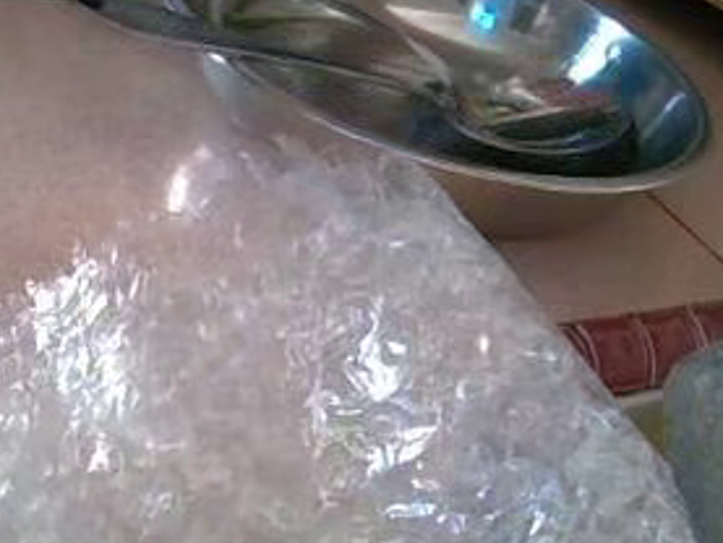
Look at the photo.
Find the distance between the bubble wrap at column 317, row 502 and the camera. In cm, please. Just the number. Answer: 14
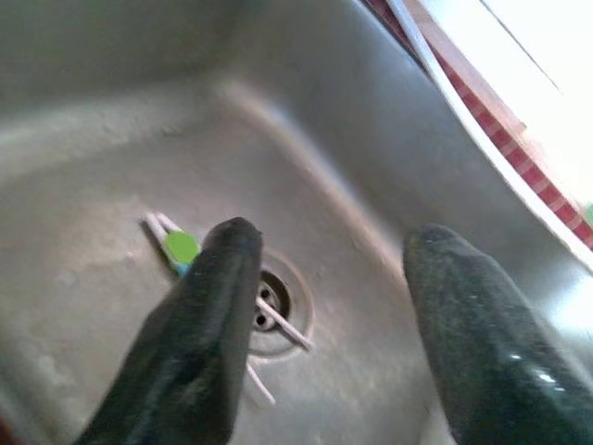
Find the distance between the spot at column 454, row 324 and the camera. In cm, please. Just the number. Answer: 7
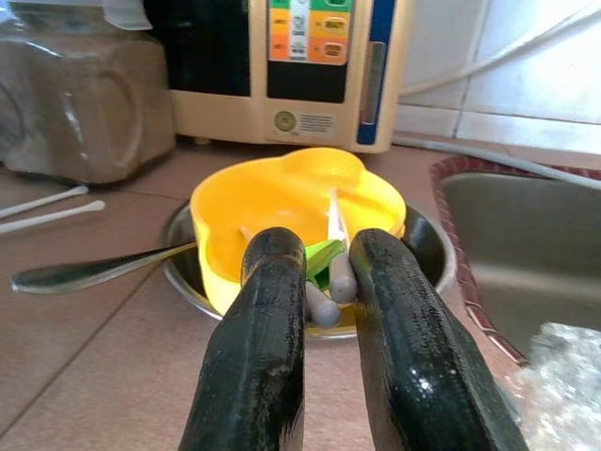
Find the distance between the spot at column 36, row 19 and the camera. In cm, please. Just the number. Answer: 25
